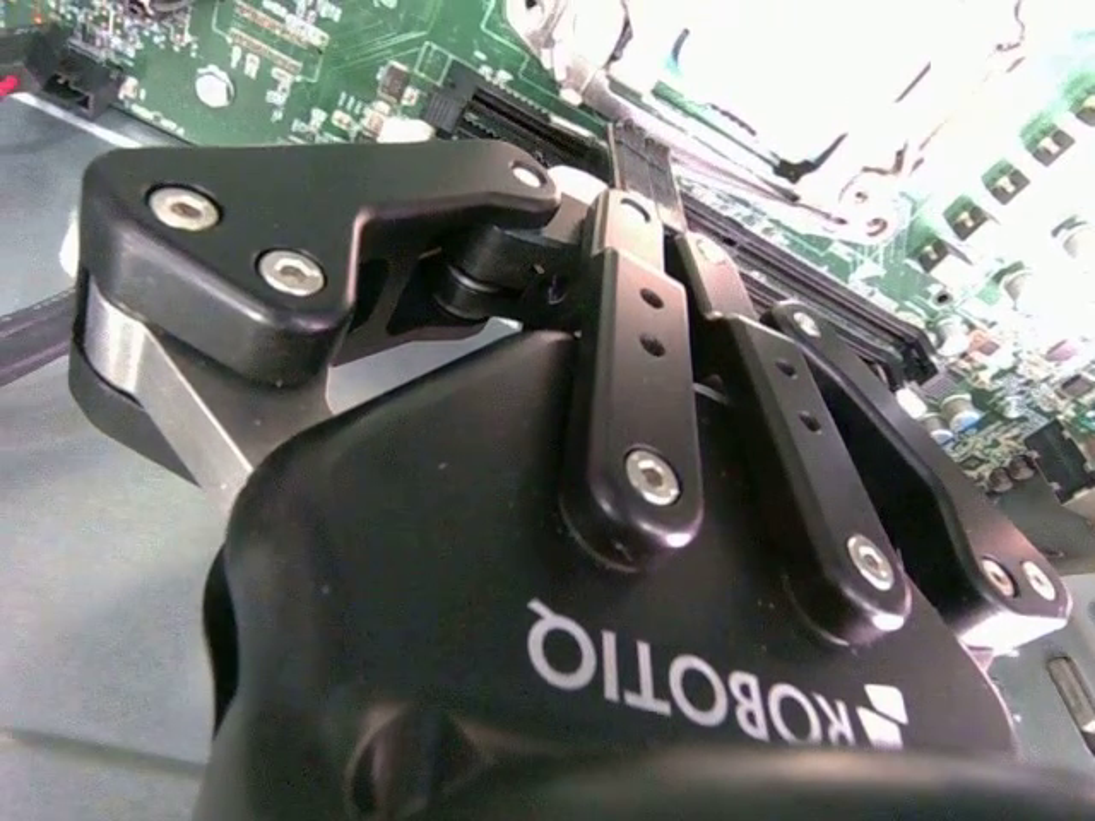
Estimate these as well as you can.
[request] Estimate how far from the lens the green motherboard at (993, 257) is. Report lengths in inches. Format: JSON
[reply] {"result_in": 6.6}
